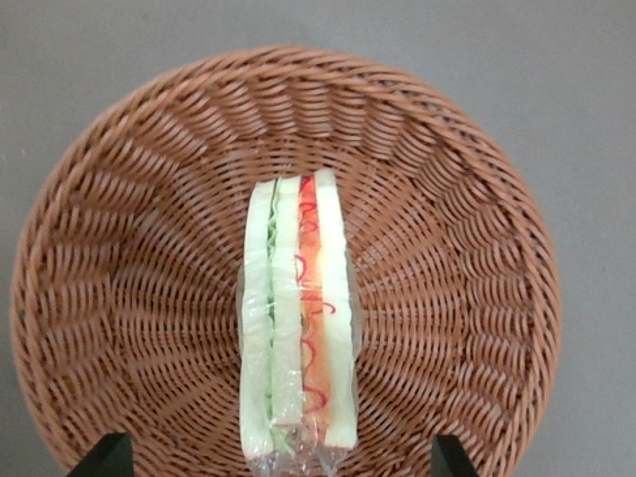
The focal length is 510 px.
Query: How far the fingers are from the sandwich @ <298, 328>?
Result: 2.3 in
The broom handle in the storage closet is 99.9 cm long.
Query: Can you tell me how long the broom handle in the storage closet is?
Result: The broom handle is 99.9 cm long.
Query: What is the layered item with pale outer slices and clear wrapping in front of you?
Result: It is a sandwich.
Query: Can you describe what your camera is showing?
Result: A plastic-wrapped sandwich with green and reddish-orange fillings lies in a round brown woven basket on a plain grey surface, with dark gripper tips at the bottom edge.
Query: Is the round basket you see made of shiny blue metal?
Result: No, the round basket is brown and woven.
